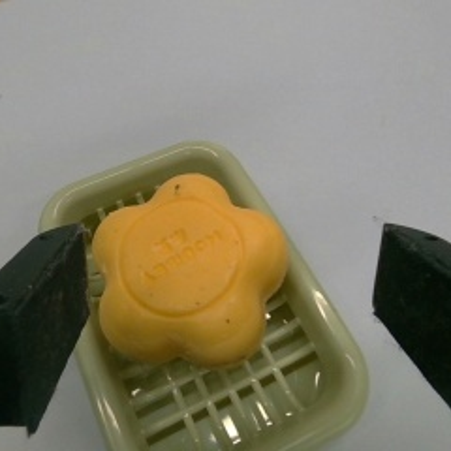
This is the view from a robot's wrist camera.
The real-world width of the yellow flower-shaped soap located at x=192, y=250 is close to 5.7 centimetres.
